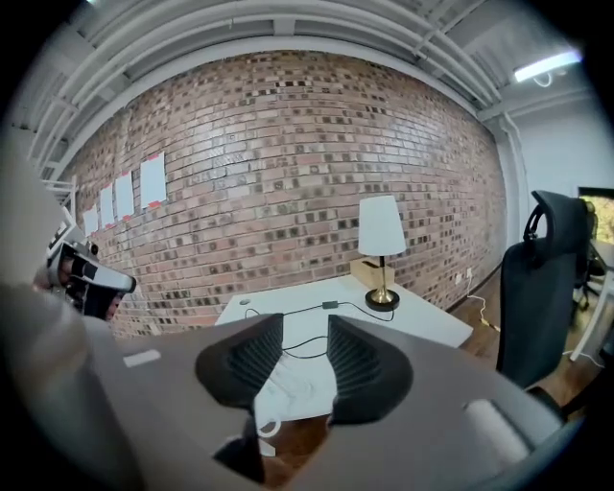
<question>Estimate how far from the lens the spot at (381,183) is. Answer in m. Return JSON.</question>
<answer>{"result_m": 0.758}</answer>
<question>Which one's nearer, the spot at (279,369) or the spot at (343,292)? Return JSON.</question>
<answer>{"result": "spot at (279,369)"}</answer>
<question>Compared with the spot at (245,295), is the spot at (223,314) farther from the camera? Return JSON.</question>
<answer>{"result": false}</answer>
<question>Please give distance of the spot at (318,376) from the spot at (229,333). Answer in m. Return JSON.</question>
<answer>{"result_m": 0.331}</answer>
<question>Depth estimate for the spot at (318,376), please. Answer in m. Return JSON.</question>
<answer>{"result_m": 0.258}</answer>
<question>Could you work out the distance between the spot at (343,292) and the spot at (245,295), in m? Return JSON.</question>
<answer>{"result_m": 0.502}</answer>
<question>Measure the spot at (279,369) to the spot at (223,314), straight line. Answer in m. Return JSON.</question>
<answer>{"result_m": 0.401}</answer>
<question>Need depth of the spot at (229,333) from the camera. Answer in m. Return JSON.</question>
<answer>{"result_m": 0.060}</answer>
